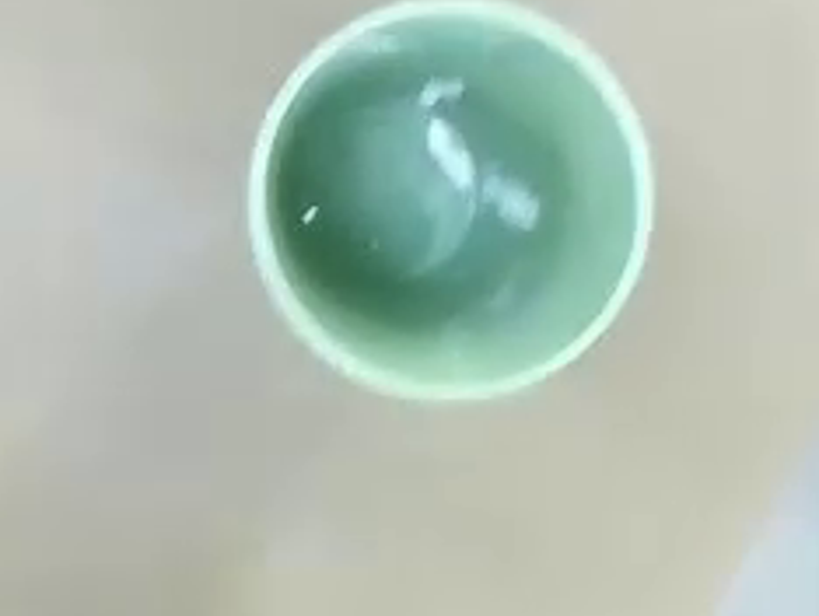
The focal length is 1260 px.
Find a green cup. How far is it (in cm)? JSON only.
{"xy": [449, 159], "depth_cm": 42.0}
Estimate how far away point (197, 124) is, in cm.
42.1
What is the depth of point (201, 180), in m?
0.425
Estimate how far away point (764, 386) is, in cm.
44.5
